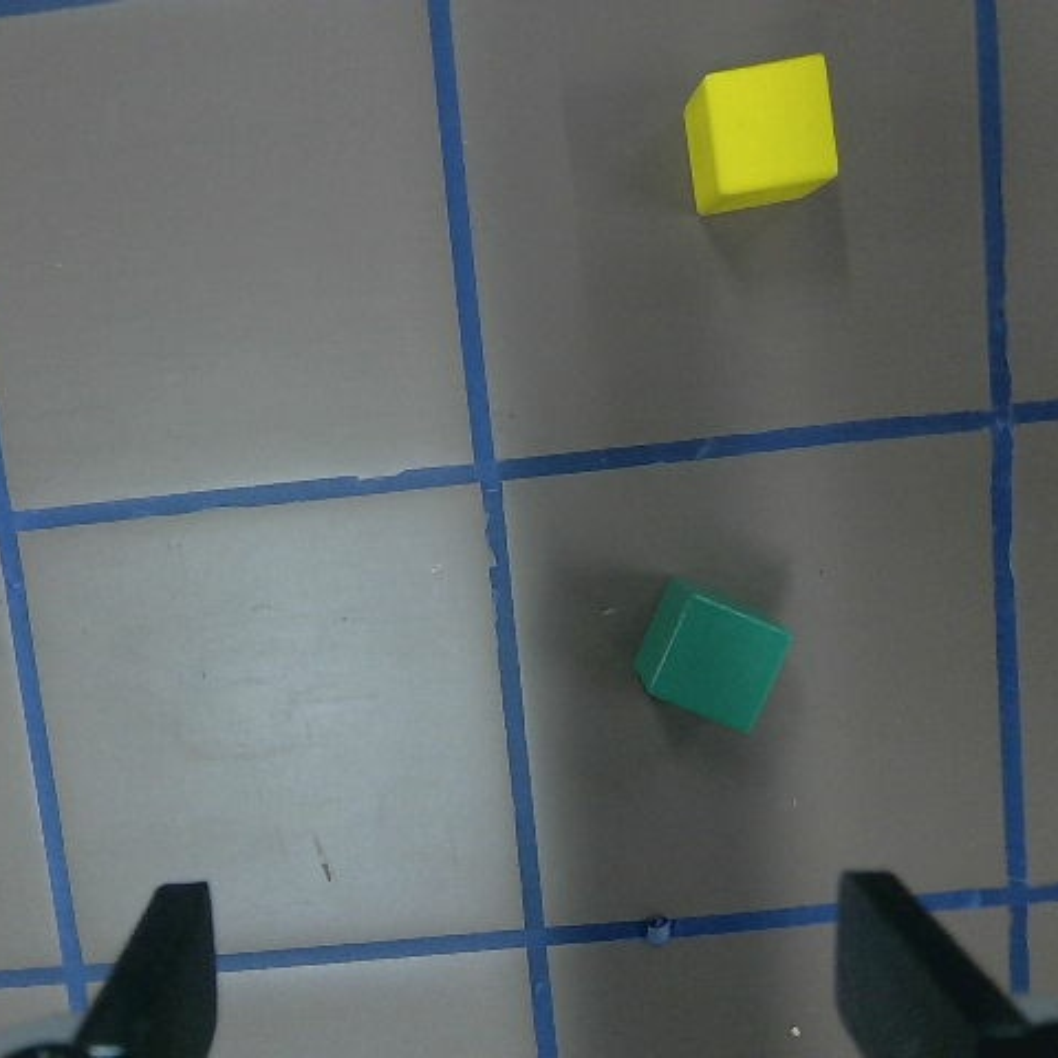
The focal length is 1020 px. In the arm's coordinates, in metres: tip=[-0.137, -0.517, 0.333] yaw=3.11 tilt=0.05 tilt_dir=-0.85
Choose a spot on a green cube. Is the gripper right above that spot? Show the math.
Green cube: pixel (710, 657)
Going straight down, the gripper lands at: (491, 594)
Offset right in the picture ≈ 0.095 m
Offset up in the picture ≈ -0.022 m
Picture right, in the arm's axes = (cos(yaw), sin(yaw)) = (cos(3.11), sin(3.11)) = (-1.000, 0.032)
Picture up, in the arm's axes = (-sin(yaw), cos(yaw)) = (-0.032, -1.000)
Move = offset right × picture right + offset up × picture up = 0.095 × (-1.000, 0.032) + (-0.022) × (-0.032, -1.000) = (-0.094, 0.025) m
Goal = tip + move = (-0.137, -0.517) + (-0.094, 0.025) = (-0.231, -0.492) m
Distance to move = √((-0.094)² + 0.025²) = 0.097 m
Lined up (within 0.02 m)? 0.097 ≥ 0.02, so no
